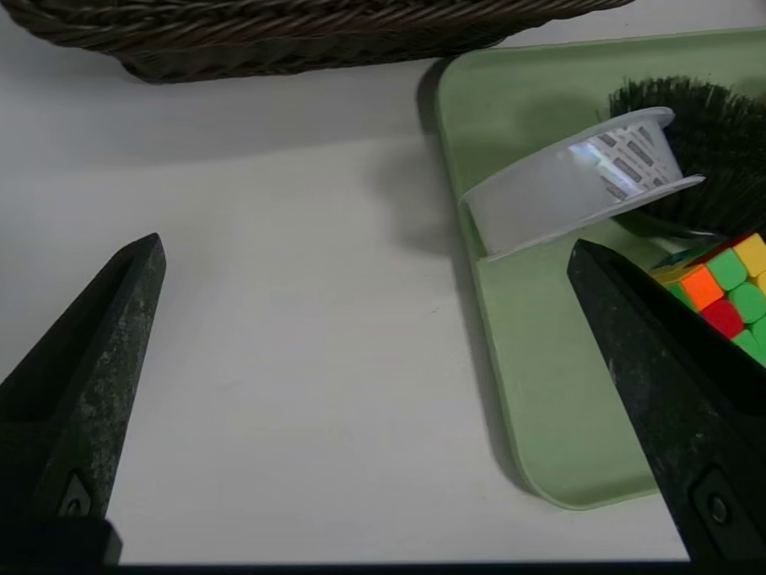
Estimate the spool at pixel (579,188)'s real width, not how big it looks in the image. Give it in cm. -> Around 3.7 centimeters.
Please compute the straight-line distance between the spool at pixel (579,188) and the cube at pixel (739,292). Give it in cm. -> Around 11.8 centimeters.
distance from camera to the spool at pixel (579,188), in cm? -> Around 22.7 centimeters.
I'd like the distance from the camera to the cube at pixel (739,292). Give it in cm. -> Around 26.9 centimeters.
